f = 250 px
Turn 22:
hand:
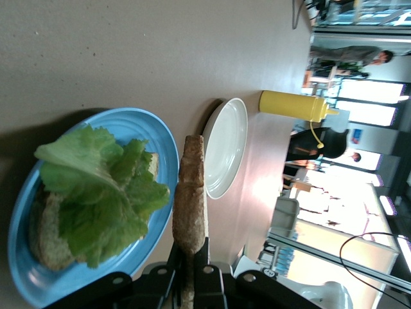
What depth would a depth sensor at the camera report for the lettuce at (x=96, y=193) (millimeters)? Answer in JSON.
{"value_mm": 212}
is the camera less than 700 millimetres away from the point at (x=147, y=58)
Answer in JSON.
{"value": true}
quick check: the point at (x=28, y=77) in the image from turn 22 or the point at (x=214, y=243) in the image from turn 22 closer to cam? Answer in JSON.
{"value": "point at (x=28, y=77) in the image from turn 22"}
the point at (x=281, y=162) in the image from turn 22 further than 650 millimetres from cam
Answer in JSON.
{"value": true}
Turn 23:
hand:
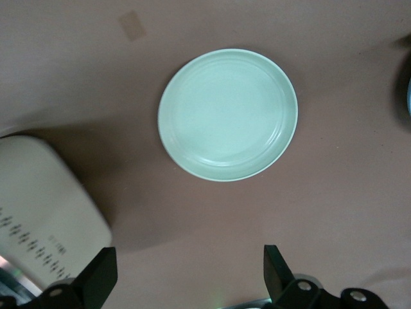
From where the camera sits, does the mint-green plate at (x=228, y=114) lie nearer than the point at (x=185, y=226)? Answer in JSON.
{"value": true}
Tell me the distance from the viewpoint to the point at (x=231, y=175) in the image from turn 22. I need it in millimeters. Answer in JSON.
{"value_mm": 580}
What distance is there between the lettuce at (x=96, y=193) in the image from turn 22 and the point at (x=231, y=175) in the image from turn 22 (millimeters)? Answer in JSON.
{"value_mm": 398}
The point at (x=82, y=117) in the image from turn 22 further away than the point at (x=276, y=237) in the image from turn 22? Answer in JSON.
{"value": false}
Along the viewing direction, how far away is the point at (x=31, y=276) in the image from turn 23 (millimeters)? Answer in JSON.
{"value_mm": 267}
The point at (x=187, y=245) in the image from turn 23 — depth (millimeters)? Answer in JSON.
{"value_mm": 507}
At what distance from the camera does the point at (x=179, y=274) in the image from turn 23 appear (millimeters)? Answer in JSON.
{"value_mm": 550}
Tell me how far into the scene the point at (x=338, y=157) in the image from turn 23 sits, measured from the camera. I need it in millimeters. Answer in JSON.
{"value_mm": 429}
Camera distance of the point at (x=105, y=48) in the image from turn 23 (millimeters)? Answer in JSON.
{"value_mm": 320}
